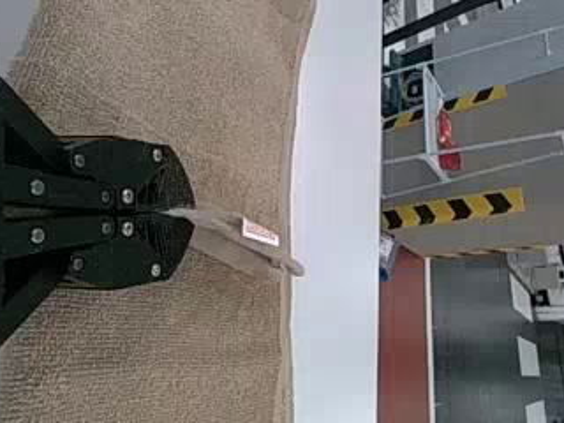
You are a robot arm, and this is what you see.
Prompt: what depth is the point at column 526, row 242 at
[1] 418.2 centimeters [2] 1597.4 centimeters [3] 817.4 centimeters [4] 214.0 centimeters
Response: 4

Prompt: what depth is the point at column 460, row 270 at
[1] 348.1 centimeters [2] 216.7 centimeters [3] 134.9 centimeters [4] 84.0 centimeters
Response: 1

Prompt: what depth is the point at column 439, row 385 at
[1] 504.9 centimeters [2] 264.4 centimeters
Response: 2

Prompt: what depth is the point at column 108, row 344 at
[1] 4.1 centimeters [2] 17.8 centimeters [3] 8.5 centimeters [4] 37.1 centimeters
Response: 2

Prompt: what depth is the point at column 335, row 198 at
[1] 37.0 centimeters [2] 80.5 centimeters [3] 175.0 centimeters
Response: 1

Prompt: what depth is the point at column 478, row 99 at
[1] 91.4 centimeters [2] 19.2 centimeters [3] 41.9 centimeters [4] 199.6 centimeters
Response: 4

